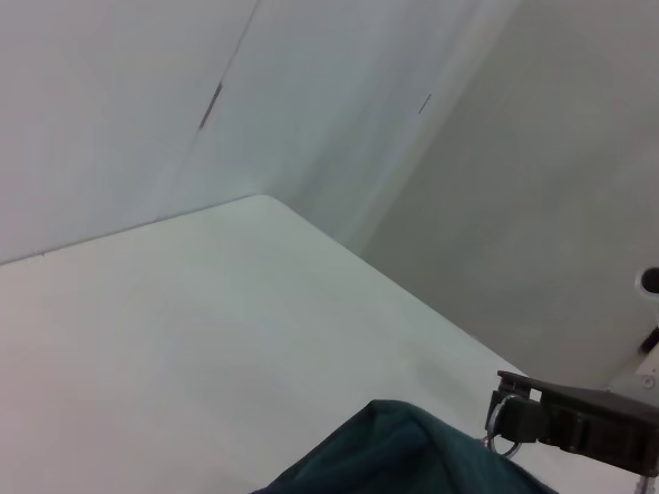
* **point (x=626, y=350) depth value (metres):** 1.67
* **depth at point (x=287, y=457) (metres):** 0.48
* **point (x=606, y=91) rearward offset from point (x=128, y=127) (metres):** 1.03
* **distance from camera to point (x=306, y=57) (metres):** 0.69
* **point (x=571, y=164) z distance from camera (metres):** 1.60
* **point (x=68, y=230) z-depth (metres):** 0.53
